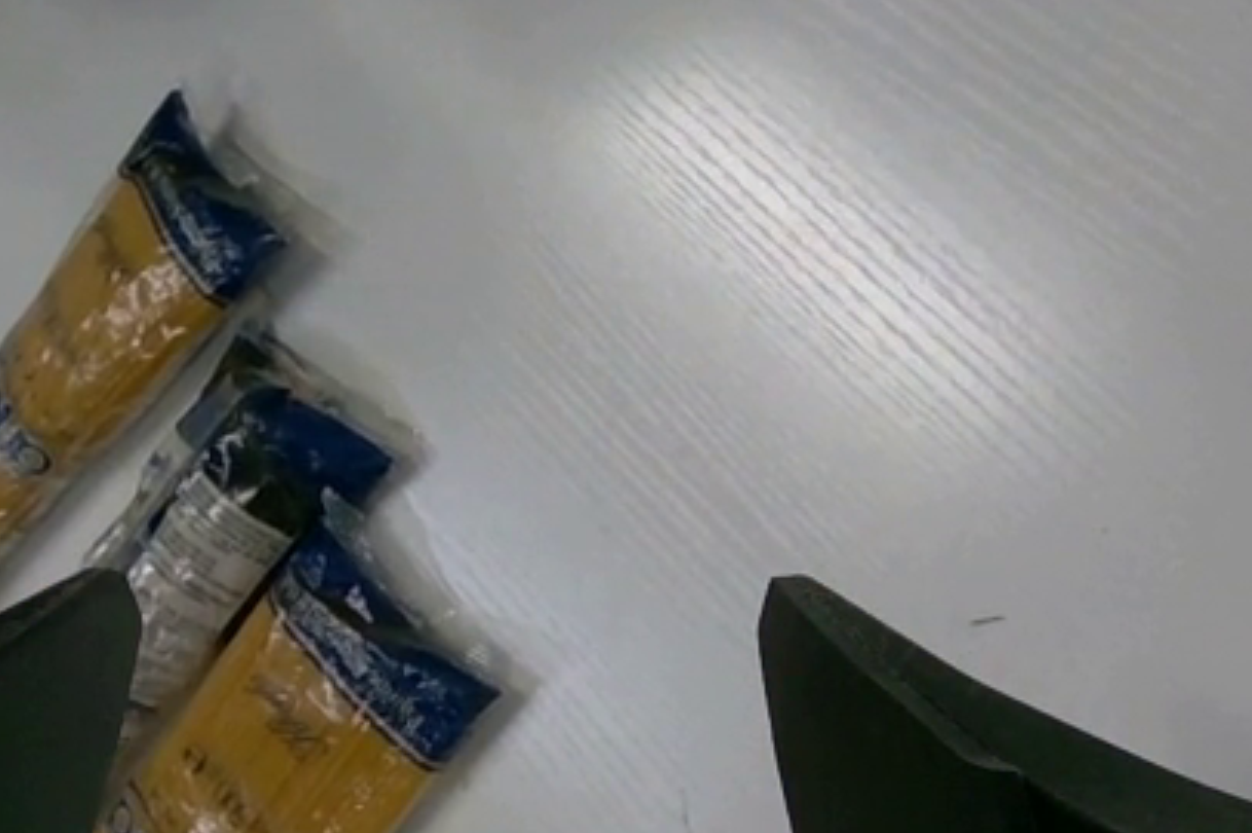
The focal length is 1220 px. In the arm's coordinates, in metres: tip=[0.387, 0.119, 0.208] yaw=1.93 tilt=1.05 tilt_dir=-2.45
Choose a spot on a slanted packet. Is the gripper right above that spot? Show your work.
Slanted packet: at (272, 436)
Where the gripper would land: (841, 578)
Error right in the image ≈ -0.168 m
Error up in the image ≈ 0.043 m
Image right, in the arm's axes = (cos(yaw), sin(yaw)) = (cos(1.93), sin(1.93)) = (-0.352, 0.936)
Image up, in the arm's axes = (-sin(yaw), cos(yaw)) = (-0.936, -0.352)
Move = error right × image right + error up × image up = -0.168 × (-0.352, 0.936) + 0.043 × (-0.936, -0.352) = (0.019, -0.172) m
Target = tip + move = (0.387, 0.119) + (0.019, -0.172) = (0.406, -0.053) m
Distance to move = √(0.019² + (-0.172)²) = 0.173 m
Lined up (within 0.02 m)? 0.173 ≥ 0.02, so no
